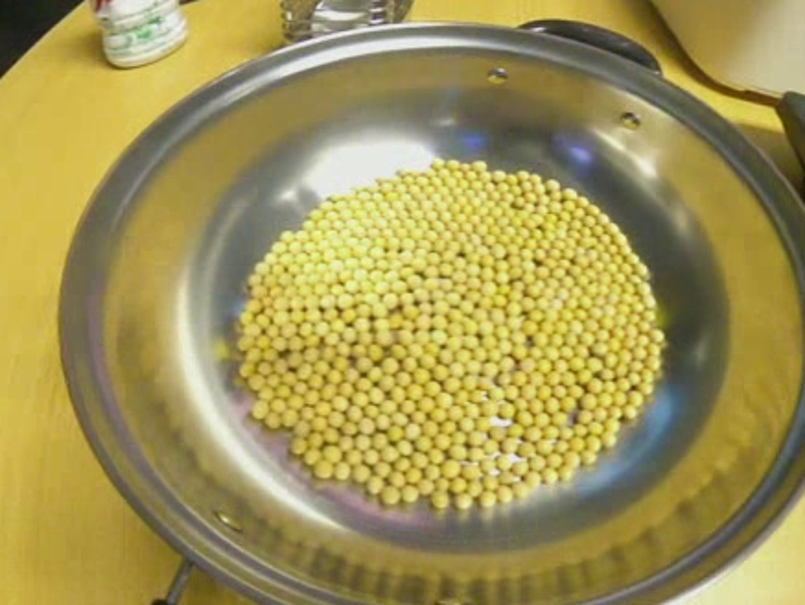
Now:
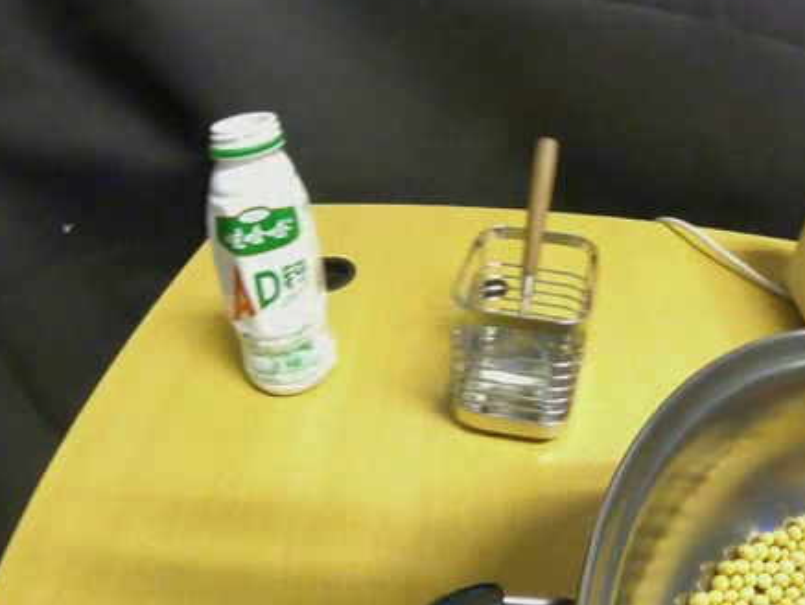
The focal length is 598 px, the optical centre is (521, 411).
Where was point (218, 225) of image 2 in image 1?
out of view
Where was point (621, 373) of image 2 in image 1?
hidden
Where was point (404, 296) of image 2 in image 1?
out of view
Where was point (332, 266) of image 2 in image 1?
out of view
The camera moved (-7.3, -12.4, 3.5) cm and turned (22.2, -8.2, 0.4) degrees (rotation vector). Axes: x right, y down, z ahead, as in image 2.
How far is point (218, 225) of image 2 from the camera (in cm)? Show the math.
Same point in image 1: out of view, so can't triangulate
Depth by eye ≈ 27.2 cm
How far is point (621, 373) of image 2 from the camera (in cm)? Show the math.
Same point in image 1: hidden, so can't triangulate
Depth by eye ≈ 41.8 cm
